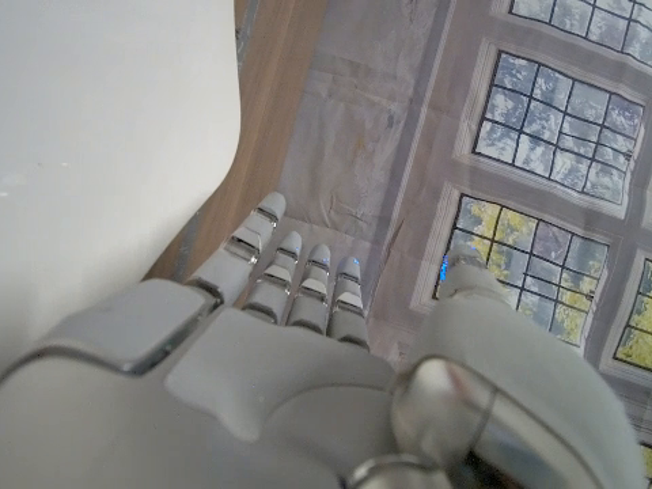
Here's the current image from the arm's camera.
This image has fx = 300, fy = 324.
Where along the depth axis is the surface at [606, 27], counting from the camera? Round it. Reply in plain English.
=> Measured from the camera, the surface at [606, 27] is 52 centimetres away.
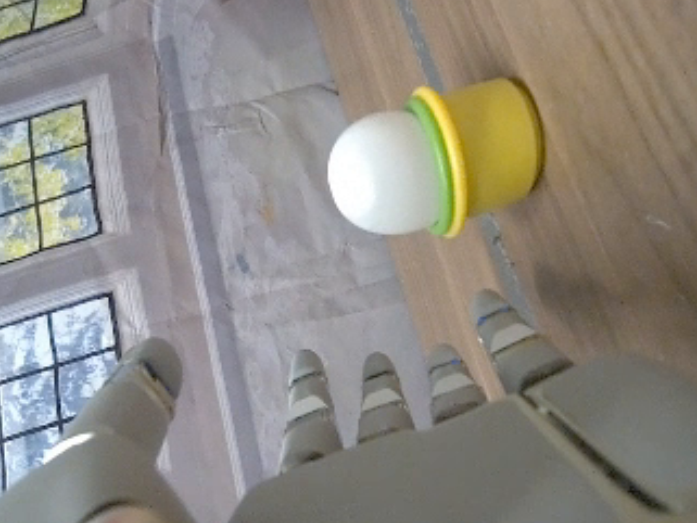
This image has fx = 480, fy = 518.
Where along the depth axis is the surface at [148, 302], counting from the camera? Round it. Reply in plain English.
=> Measured from the camera, the surface at [148, 302] is 49 centimetres away.
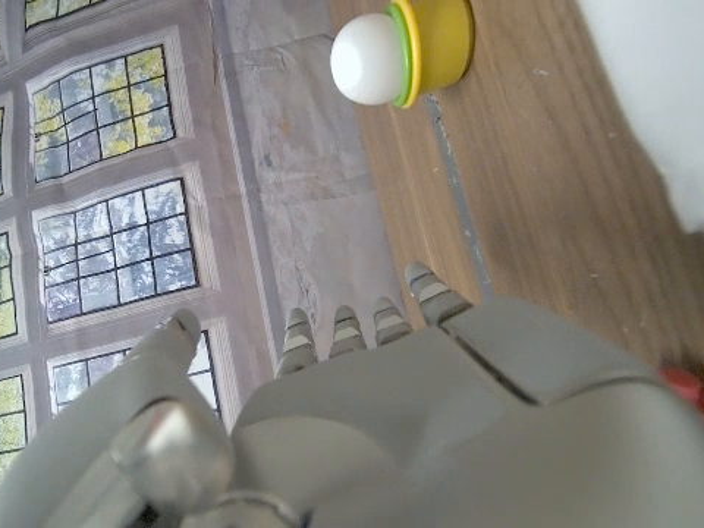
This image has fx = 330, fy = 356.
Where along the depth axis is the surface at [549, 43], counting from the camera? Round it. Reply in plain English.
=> Measured from the camera, the surface at [549, 43] is 15 centimetres away.
